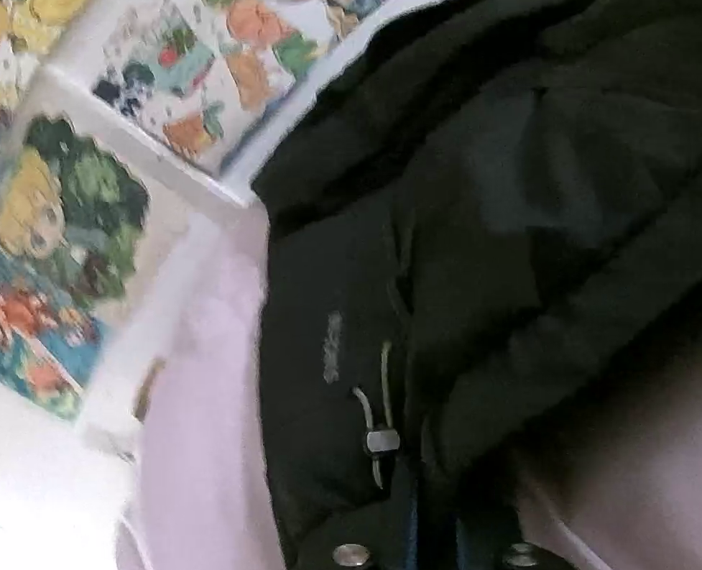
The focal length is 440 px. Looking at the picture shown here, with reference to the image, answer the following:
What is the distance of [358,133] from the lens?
0.391m

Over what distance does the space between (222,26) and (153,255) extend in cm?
36.4

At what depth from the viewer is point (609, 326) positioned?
0.300ft

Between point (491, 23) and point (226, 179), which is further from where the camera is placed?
point (226, 179)

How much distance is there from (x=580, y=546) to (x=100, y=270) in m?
0.716

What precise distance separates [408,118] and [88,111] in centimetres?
51.2

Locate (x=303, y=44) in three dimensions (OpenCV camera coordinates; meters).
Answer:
(-0.088, -0.373, 0.613)

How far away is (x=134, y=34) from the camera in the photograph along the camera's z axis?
0.540 m

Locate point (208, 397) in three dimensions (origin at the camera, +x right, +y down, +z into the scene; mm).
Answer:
(-106, 77, 303)

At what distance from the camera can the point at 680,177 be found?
95 millimetres

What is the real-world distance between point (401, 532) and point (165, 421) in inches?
12.16

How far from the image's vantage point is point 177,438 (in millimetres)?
299

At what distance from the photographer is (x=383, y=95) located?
15.32 inches

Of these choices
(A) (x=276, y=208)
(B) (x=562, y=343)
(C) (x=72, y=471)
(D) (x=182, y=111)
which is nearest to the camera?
(B) (x=562, y=343)

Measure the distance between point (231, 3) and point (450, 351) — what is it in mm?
677

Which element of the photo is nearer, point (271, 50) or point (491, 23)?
point (491, 23)

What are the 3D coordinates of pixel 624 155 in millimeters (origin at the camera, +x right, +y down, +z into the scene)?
(78, -42, 109)

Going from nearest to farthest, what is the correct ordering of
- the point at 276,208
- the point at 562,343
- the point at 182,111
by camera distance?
the point at 562,343, the point at 276,208, the point at 182,111

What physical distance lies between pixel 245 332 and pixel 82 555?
3.010 feet

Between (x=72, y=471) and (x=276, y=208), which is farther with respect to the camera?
(x=72, y=471)

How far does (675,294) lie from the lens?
0.280 feet

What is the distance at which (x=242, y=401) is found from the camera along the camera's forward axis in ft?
0.860

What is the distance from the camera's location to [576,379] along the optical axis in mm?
93
